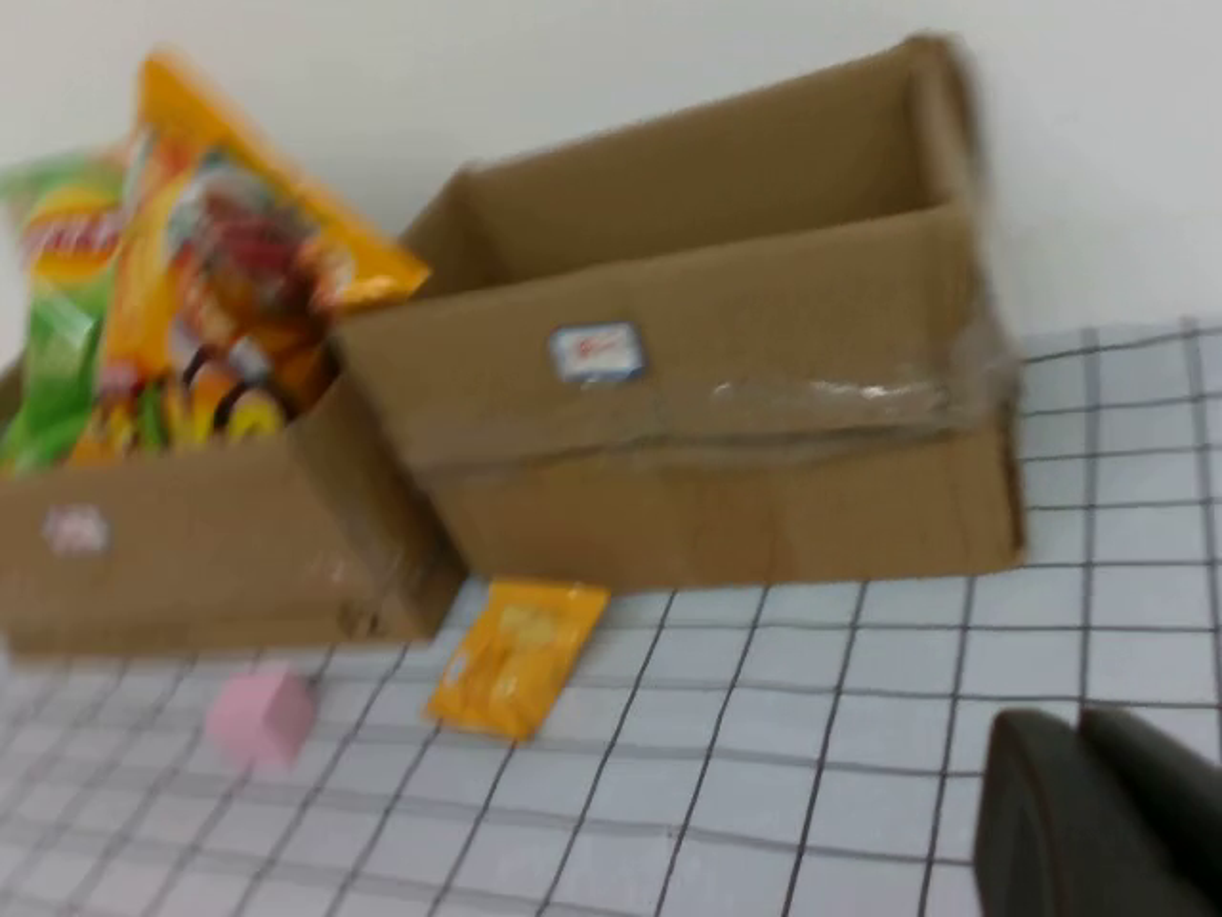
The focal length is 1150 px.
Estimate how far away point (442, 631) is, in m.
0.620
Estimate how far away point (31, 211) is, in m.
0.653
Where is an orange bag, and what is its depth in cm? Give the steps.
Position in the image: (506, 673)
Endpoints: (477, 731), (552, 585)
Apparent size = sqrt((552 - 477)^2 + (731 - 585)^2) = 164 px
Actual size ≈ 8.0 cm
Distance from the camera = focal length * actual size / apparent size = 1150 * 8.0 / 164 = 56.1 cm
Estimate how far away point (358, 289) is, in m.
0.530
